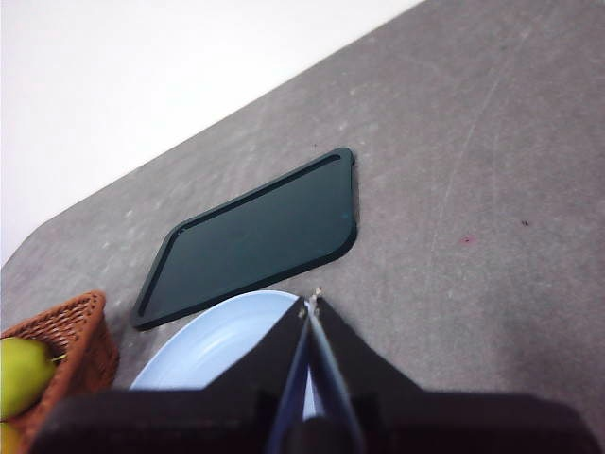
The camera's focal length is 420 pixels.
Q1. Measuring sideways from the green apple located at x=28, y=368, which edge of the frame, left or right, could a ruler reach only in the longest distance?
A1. right

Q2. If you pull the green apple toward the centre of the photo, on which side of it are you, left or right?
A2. right

